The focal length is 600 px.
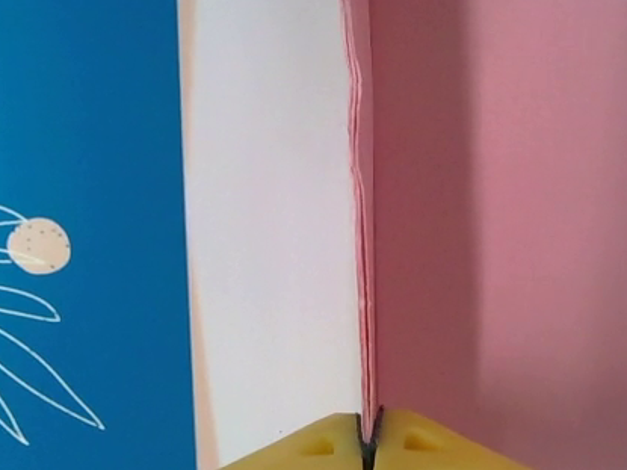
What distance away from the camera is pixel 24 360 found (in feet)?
1.30

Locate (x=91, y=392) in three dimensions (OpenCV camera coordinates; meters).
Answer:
(-0.147, 0.105, 0.410)

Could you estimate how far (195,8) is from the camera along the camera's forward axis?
0.37 m

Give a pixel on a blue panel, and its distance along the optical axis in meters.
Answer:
(29, 165), 0.371 meters

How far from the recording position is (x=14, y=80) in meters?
0.36

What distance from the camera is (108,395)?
0.41 metres

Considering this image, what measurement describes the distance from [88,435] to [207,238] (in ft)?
0.52

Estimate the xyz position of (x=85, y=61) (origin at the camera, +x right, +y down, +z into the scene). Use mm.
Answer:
(-136, -104, 365)

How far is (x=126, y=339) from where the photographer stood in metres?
0.41

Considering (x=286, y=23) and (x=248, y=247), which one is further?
(x=248, y=247)

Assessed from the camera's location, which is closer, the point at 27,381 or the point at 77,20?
the point at 77,20

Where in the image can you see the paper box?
[603, 195]

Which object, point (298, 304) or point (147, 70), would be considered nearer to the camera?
point (147, 70)

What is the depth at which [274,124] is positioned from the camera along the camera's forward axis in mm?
396

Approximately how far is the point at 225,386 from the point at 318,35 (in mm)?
250

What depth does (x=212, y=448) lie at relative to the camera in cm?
43.7

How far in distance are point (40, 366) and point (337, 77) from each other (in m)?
0.27

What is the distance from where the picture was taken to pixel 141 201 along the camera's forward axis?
390 millimetres

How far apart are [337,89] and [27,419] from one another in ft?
0.98
